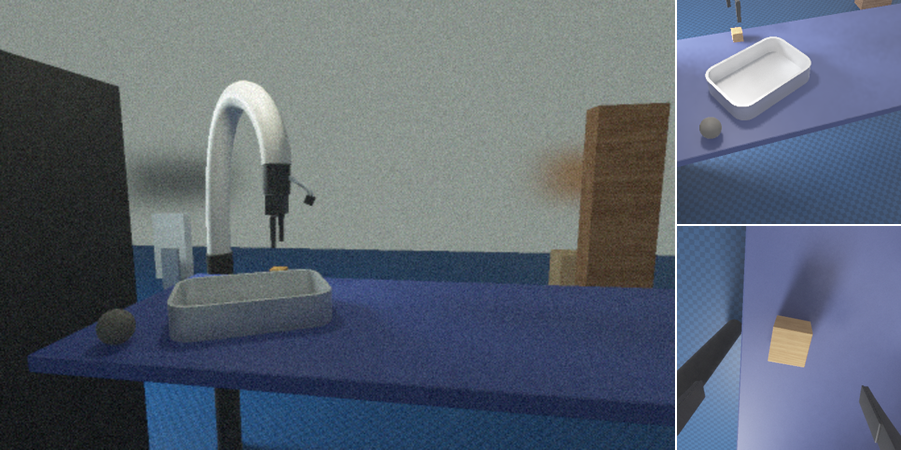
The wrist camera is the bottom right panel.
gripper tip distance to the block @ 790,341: 6 cm
